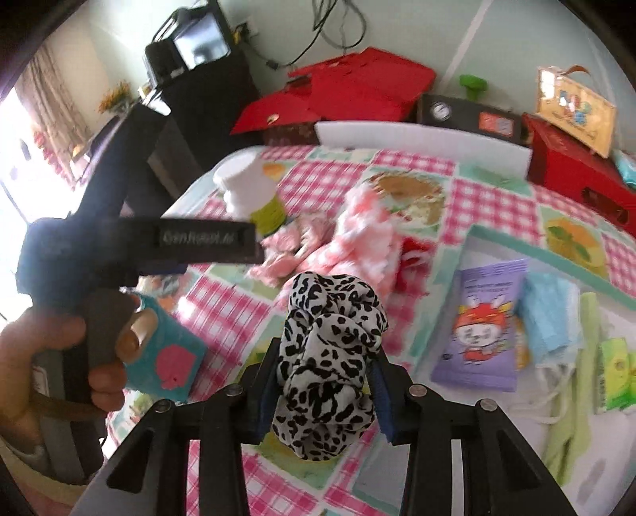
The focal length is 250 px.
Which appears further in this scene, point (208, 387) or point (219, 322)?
point (219, 322)

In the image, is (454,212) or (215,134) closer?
(454,212)

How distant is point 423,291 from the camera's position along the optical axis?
19.7cm

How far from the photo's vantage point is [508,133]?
0.25 m

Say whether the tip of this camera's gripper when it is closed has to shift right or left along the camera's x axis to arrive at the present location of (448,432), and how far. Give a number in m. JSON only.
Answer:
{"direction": "right", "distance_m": 0.035}

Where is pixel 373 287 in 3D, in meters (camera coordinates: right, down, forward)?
(0.036, 0.006, 0.173)

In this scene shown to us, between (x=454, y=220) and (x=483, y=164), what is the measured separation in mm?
182

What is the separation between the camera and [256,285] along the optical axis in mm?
248

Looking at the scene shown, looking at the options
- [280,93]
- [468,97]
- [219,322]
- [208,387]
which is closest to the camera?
[208,387]

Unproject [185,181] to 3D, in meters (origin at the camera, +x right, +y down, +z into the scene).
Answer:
(-0.490, -0.350, 0.723)

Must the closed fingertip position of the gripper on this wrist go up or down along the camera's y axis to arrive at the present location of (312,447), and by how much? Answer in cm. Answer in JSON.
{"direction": "down", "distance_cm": 3.6}

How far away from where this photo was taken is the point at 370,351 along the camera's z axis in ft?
0.33

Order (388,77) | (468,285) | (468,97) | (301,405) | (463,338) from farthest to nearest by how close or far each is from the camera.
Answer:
1. (468,97)
2. (388,77)
3. (468,285)
4. (463,338)
5. (301,405)

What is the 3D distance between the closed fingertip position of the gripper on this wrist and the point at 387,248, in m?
0.09

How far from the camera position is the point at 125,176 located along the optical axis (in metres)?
0.08

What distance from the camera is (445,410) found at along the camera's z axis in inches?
2.44

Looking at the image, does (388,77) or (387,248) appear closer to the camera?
(387,248)

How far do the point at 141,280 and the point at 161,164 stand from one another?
2.276 ft

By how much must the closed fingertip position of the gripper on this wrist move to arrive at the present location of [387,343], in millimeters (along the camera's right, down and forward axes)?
(49, 12, 50)

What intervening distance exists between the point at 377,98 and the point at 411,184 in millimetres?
194

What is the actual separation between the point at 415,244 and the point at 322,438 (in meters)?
0.17

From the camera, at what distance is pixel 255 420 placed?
6.4cm

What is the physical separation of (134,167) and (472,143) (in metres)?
0.42

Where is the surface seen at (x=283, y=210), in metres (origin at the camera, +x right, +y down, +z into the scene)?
(-0.044, -0.079, 0.266)

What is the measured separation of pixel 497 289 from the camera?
5.62 inches

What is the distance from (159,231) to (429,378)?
183 mm

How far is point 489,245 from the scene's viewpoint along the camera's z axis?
0.614 feet
